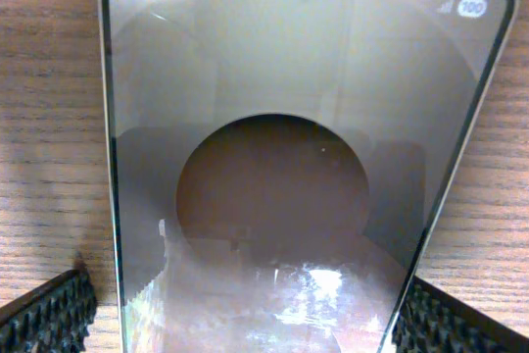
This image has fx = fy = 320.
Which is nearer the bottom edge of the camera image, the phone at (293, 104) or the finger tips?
The finger tips.
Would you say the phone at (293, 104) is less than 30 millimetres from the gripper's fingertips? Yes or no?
No.
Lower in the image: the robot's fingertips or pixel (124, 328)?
Pixel (124, 328).
